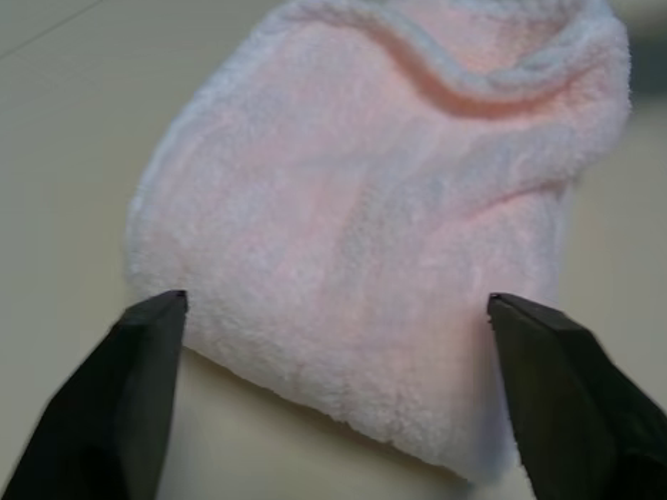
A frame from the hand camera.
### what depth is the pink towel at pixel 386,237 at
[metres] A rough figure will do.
0.15 metres.

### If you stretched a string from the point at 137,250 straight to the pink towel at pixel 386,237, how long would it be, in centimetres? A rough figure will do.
7 centimetres.

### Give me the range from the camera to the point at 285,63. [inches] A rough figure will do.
8 inches.

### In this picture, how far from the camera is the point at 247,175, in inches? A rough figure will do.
7 inches.

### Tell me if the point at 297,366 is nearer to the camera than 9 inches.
Yes.

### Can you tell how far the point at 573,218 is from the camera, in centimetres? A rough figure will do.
24 centimetres.

